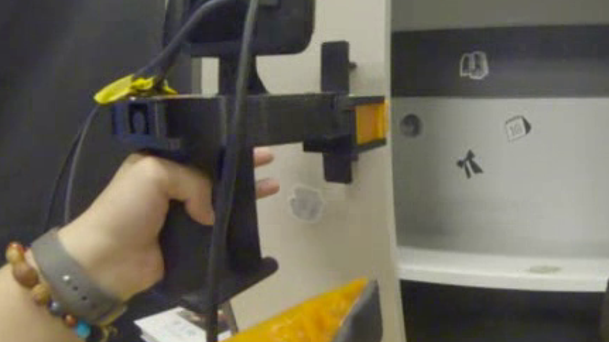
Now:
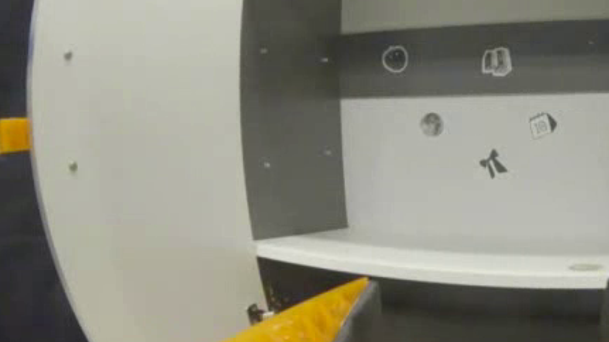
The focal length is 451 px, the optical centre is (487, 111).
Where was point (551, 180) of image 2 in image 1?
[526, 181]
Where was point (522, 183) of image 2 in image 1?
[496, 184]
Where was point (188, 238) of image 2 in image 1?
hidden
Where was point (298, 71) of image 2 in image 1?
hidden
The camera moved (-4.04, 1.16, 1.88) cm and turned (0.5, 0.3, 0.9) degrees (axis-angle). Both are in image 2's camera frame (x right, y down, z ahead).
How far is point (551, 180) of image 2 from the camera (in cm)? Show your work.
Match in image 1: (526, 181)
Lens distortion: too large to triangulate
Estimated depth ≈ 70.0 cm
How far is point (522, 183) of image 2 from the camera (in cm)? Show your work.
Match in image 1: (496, 184)
Lens distortion: too large to triangulate
Estimated depth ≈ 71.0 cm
